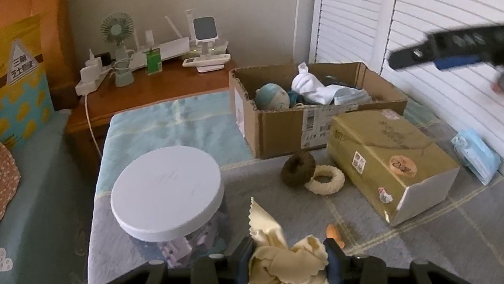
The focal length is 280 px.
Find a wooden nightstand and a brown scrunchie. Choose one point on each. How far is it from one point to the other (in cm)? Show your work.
Wooden nightstand: at (174, 83), depth ≈ 63.6 cm
Brown scrunchie: at (297, 171), depth ≈ 29.7 cm
Gap across the image ≈ 38.6 cm
Depth gap = 63.6 − 29.7 = 33.9 cm
Total distance = √(gap across the image² + depth gap²) = √(38.6² + 33.9²) = 51.4 cm
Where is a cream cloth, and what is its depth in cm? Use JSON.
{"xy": [279, 268], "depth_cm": 12.5}
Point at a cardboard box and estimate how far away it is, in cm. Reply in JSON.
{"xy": [398, 168], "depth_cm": 24.7}
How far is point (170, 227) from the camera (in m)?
0.176
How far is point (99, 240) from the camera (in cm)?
23.3
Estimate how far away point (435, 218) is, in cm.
28.2
